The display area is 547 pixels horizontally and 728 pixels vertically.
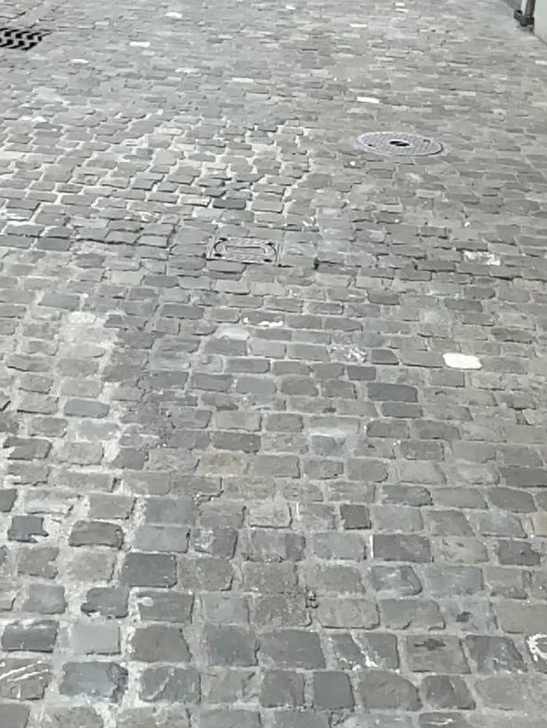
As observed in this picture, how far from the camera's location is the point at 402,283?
3.92 m

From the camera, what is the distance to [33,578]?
2.49 m

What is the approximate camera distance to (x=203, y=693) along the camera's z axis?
2246 mm

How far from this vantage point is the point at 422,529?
2732 millimetres

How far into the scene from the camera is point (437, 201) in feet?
15.1

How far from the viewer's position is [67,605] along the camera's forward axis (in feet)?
7.96

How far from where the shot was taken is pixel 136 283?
3.79 m

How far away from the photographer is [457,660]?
237 cm

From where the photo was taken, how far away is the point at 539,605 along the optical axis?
2528mm
